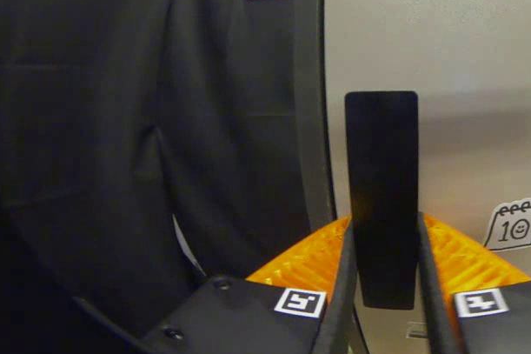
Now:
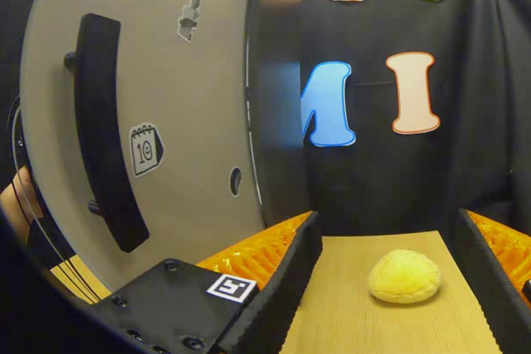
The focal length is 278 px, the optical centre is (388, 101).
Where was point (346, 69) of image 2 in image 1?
hidden
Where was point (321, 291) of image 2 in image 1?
hidden
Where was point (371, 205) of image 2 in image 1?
hidden
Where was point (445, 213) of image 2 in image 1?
out of view
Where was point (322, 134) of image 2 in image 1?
hidden
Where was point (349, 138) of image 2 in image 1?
hidden
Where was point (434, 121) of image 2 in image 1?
out of view
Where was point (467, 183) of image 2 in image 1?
out of view
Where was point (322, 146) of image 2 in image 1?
hidden
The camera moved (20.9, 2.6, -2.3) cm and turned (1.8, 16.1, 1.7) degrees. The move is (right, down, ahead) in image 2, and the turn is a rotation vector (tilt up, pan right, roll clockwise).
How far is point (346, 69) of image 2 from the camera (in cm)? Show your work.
Match in image 1: hidden, so can't triangulate
Depth: about 83.2 cm
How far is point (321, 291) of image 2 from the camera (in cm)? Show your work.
Match in image 1: hidden, so can't triangulate
Depth: about 47.0 cm
